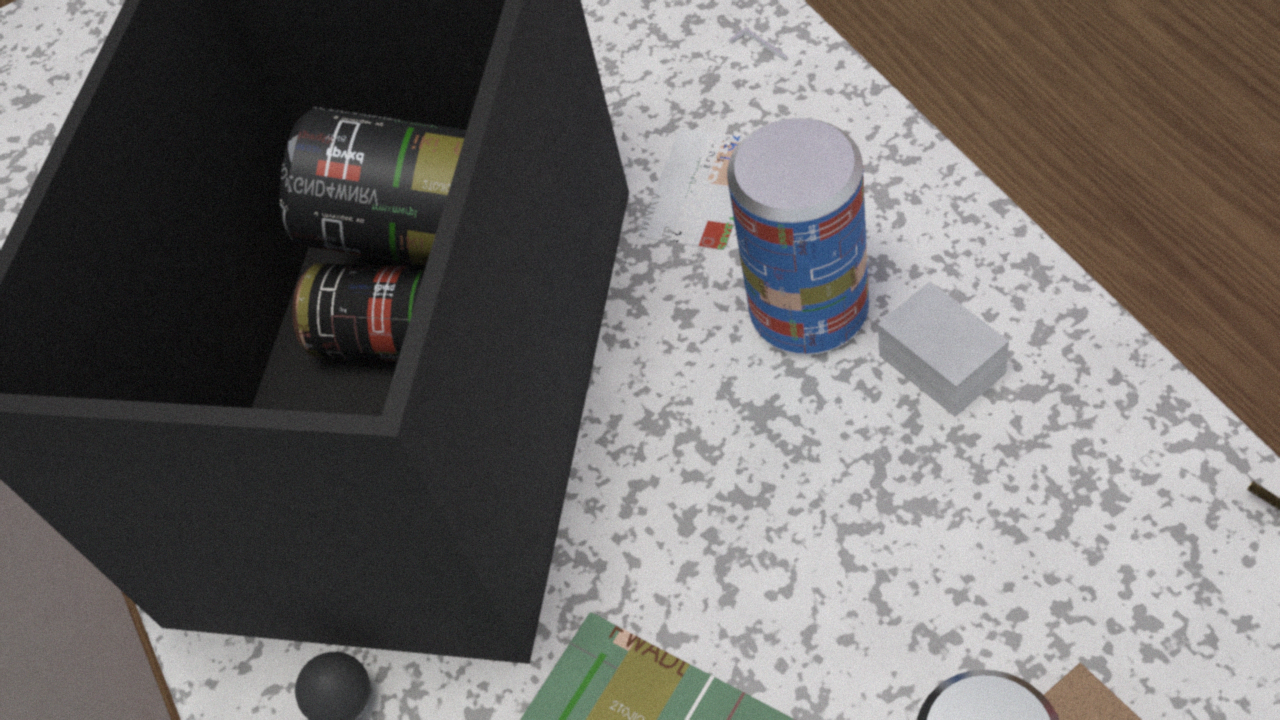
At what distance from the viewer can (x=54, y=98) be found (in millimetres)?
991

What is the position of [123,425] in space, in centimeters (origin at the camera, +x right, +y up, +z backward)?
(-19.8, -2.5, -55.0)

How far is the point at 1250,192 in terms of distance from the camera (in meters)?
1.630

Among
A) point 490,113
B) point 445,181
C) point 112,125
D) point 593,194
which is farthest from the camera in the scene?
point 593,194

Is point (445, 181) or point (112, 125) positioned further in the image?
point (445, 181)

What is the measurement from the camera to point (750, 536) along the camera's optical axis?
2.365 ft

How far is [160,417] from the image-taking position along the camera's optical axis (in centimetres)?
54.3

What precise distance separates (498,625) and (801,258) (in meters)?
0.229

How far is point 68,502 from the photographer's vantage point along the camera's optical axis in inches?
24.52

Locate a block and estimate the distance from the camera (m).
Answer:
(943, 348), 0.729 m

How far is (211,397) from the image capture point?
767mm

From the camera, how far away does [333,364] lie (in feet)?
2.689

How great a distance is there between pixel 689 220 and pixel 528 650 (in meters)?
0.278

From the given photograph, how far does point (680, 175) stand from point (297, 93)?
22.8 centimetres

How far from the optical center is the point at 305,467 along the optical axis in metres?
0.555

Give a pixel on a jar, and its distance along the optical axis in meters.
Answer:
[367,184], 0.732 meters

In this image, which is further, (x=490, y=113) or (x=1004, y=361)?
(x=1004, y=361)

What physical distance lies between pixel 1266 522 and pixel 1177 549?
0.044 meters

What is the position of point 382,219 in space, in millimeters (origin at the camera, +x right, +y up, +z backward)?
(-133, 72, -737)
